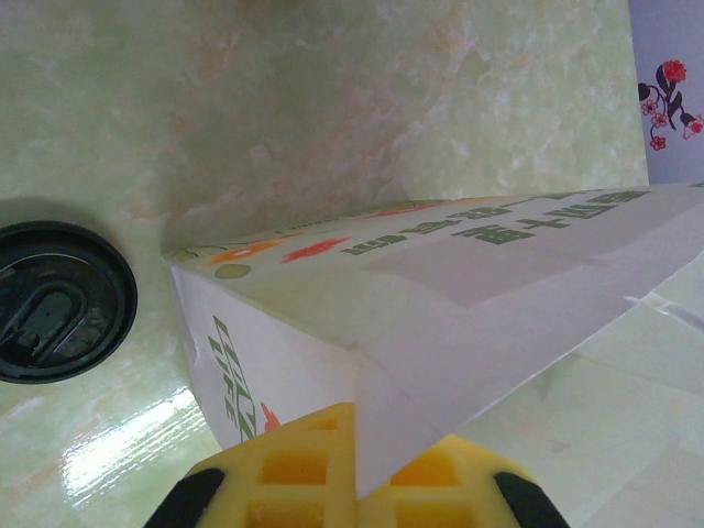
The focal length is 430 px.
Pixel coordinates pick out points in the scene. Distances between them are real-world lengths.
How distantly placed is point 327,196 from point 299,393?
241 millimetres

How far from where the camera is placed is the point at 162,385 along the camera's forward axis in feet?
0.949

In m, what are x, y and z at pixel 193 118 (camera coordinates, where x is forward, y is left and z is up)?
(0.281, 0.104, 0.095)

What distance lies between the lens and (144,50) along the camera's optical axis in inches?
10.32

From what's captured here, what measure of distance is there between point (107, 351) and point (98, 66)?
16.7 centimetres

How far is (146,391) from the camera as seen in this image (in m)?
0.285

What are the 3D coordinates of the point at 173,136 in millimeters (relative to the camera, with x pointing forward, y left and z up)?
(276, 115, 81)

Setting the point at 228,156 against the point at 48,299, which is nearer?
the point at 48,299

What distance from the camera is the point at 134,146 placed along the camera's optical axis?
265mm

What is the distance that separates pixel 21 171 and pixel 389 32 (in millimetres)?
279

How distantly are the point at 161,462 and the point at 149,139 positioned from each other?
0.216 m

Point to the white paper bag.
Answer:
(473, 275)

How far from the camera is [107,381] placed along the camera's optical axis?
0.272 meters

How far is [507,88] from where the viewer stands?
1.408ft

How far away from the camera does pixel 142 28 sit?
0.261 m

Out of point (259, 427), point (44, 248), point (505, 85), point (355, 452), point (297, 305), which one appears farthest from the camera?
point (505, 85)

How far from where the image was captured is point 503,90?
0.426 meters

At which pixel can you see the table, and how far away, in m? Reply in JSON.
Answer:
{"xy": [275, 99], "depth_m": 0.308}

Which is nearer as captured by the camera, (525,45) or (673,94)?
(525,45)
